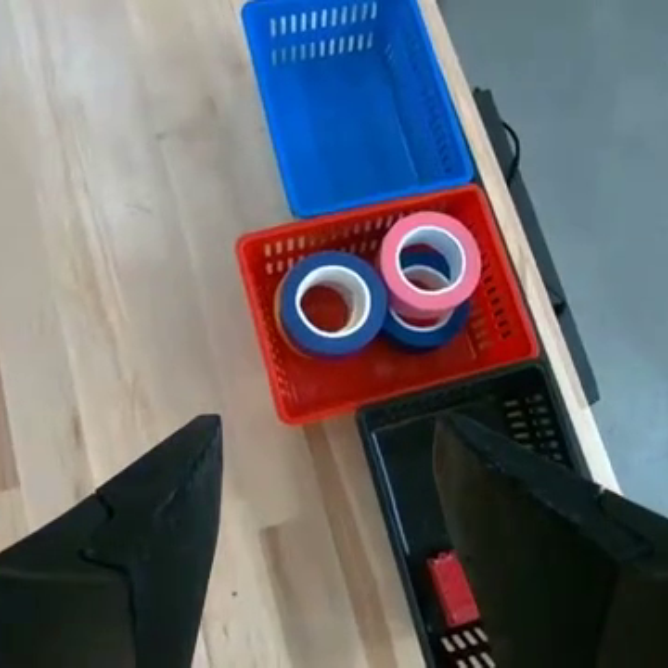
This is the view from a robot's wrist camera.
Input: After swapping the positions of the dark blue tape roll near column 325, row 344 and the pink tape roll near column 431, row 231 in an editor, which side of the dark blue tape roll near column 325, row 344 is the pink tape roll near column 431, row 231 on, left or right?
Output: left
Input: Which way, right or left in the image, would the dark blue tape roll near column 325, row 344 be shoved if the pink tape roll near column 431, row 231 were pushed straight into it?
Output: left
